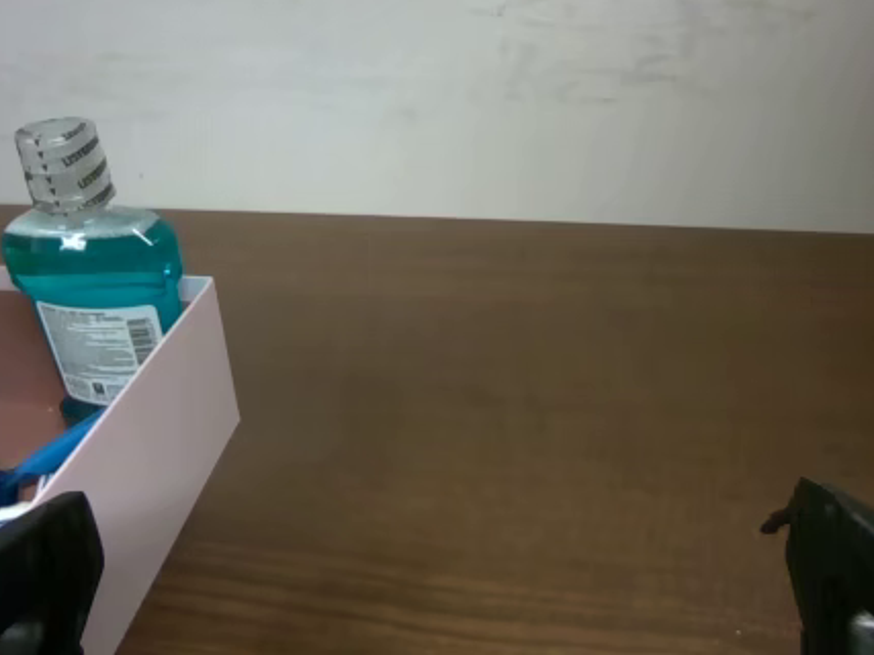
The cap at x=62, y=156 is approximately 3 cm in width.
Judging by eye, the cap at x=62, y=156 is 27 cm from the camera.
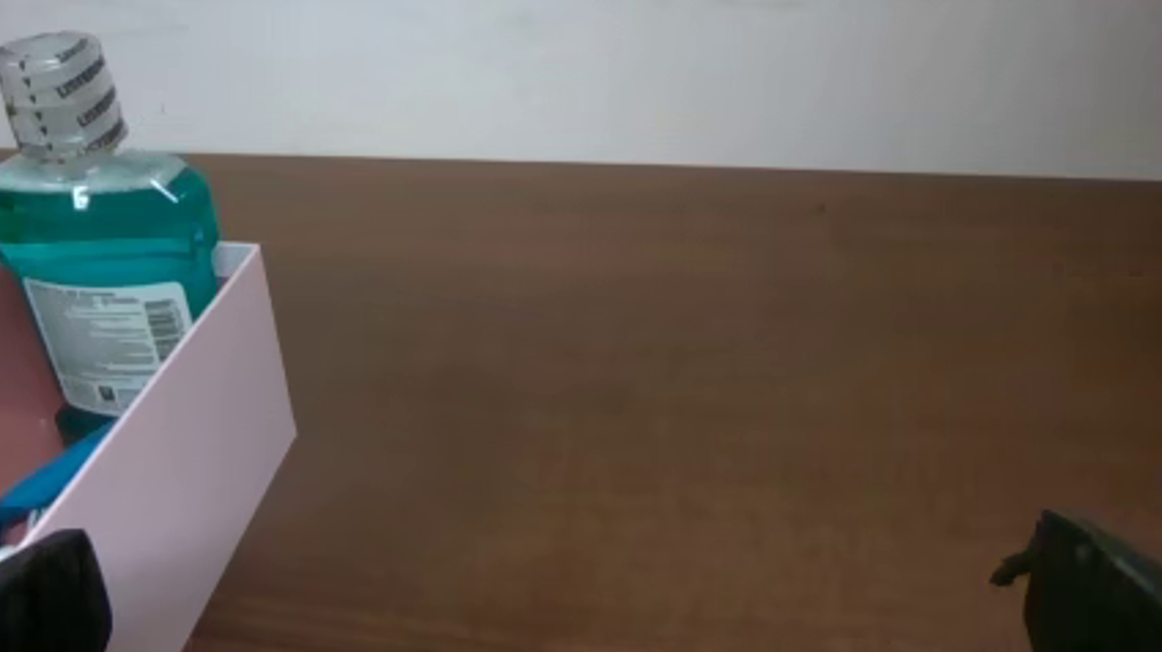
Judging by eye, the cap at x=56, y=80 is 27 cm from the camera.
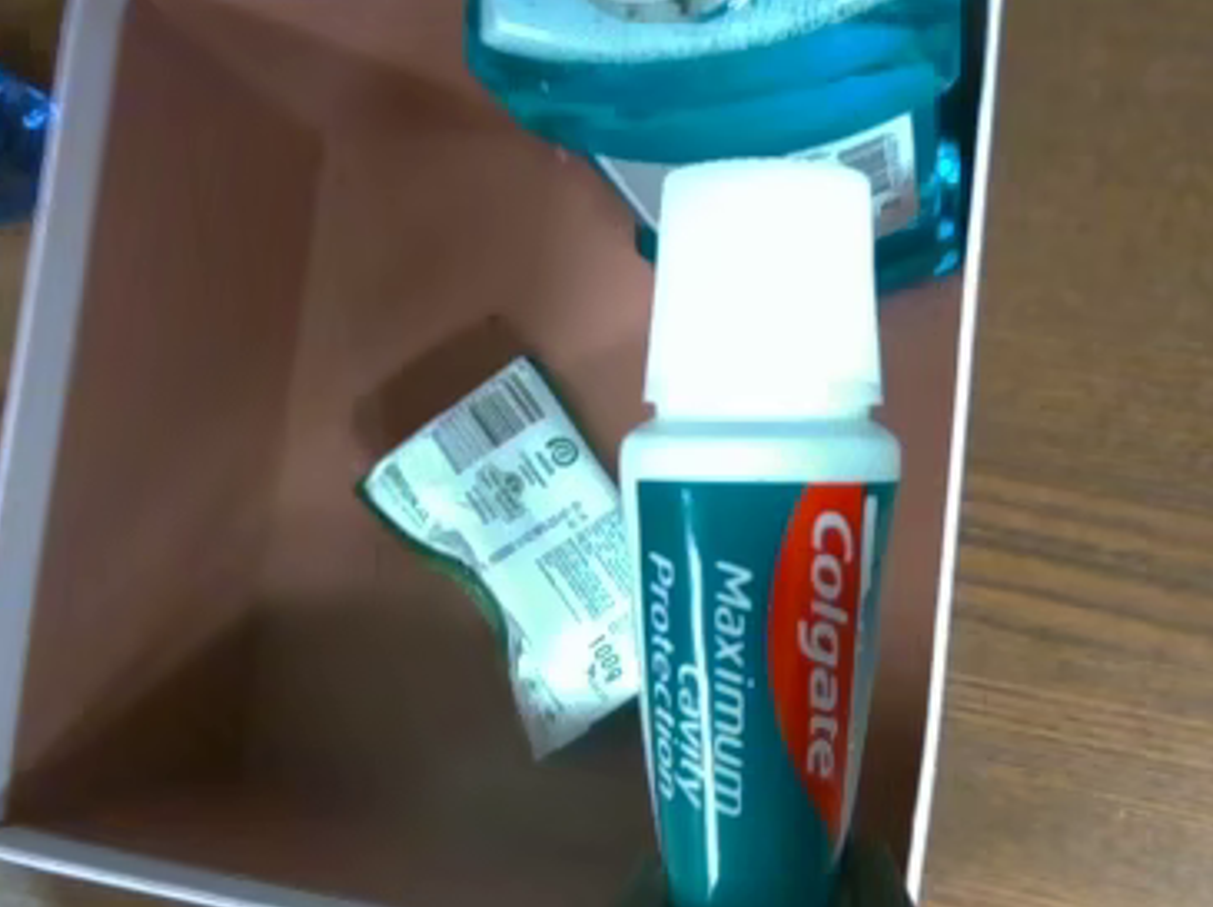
Judging by eye, the cap at x=762, y=333 is 7 cm from the camera.
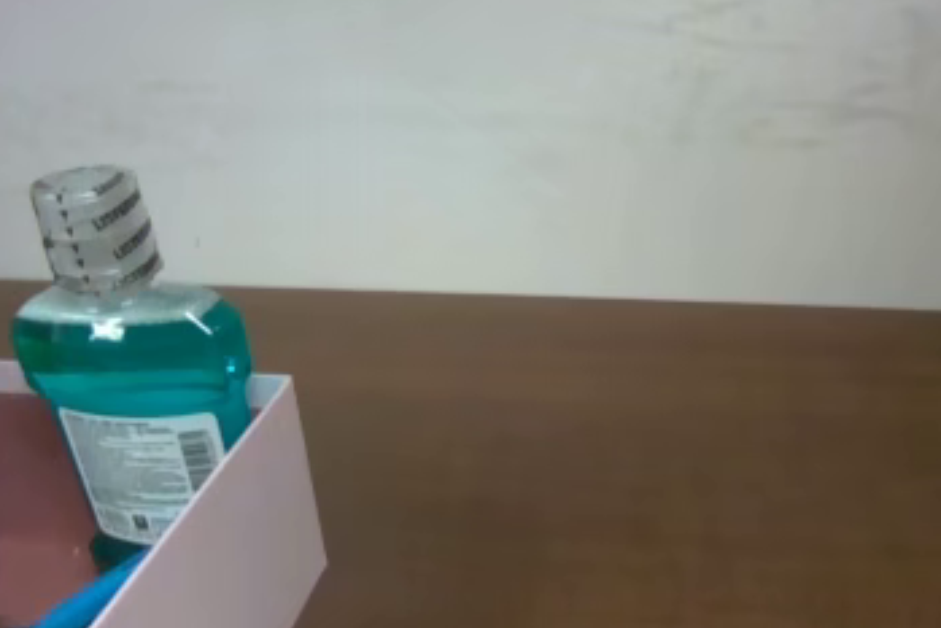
Judging by eye, the cap at x=93, y=216 is 27 cm from the camera.
